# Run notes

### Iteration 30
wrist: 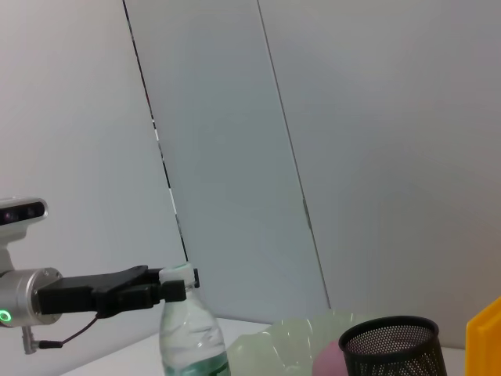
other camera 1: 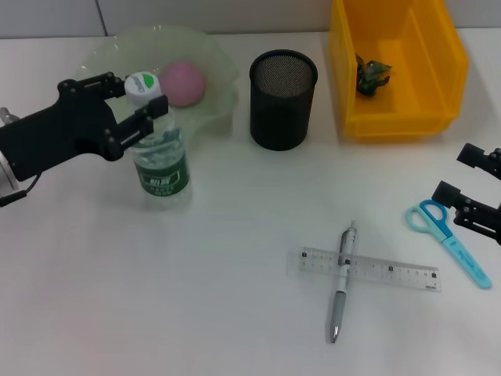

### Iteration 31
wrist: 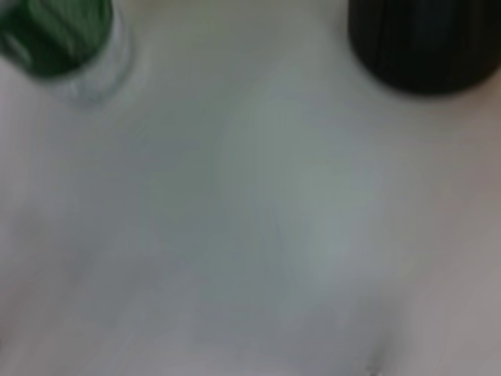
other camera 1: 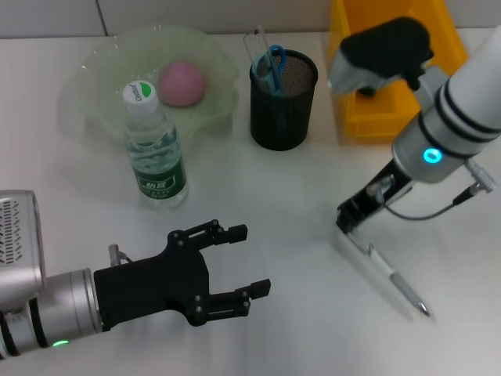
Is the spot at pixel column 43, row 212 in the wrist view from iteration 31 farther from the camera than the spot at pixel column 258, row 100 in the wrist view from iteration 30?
No
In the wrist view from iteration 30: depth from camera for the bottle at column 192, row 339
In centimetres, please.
43.1 centimeters
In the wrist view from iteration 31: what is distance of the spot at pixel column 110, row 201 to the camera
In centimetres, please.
23.8 centimeters
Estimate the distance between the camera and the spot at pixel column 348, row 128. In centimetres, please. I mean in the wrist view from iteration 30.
63.8 centimeters
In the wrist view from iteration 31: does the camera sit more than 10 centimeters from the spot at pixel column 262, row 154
Yes
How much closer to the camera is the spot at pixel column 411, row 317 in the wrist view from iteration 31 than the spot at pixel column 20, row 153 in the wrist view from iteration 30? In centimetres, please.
65.4 centimeters
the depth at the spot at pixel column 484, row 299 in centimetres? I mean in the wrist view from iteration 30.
54.7 centimeters
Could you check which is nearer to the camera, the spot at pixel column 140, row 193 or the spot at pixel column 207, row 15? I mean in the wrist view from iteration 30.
The spot at pixel column 207, row 15
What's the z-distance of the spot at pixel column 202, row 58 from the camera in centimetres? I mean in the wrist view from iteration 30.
85.0 centimeters
